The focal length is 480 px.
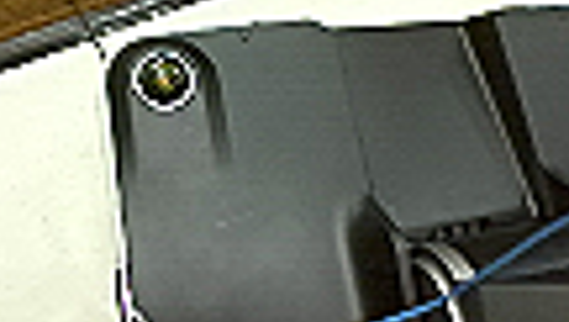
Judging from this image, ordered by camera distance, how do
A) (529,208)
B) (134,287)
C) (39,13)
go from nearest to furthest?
(134,287)
(529,208)
(39,13)

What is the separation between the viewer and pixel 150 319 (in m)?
0.398

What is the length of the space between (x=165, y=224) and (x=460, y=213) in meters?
0.296

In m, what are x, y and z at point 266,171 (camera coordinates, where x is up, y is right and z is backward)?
(-0.010, -0.017, -0.441)

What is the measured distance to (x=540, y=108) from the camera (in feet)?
1.686

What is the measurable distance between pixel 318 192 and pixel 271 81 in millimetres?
117

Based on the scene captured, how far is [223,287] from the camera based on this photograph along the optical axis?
0.409 metres

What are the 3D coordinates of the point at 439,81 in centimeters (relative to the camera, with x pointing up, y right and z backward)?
(9.0, 17.6, -53.7)

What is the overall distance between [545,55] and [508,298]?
342mm

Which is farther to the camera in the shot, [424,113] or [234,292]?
[424,113]

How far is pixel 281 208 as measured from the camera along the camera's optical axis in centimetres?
43.2

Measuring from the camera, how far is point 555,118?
514mm

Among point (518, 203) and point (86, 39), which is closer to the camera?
point (518, 203)

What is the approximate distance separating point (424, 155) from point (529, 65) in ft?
0.541

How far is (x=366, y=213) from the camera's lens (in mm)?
439

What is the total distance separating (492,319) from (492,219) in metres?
0.203

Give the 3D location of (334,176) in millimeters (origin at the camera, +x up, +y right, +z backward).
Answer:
(-15, 47, -446)

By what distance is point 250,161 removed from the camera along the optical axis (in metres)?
0.441

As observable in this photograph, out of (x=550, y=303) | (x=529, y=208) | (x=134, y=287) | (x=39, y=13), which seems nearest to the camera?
(x=550, y=303)

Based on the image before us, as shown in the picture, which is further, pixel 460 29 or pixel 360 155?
pixel 460 29

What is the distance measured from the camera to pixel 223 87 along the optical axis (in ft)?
1.498

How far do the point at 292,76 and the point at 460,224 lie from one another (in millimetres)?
231

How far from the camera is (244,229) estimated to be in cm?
42.4
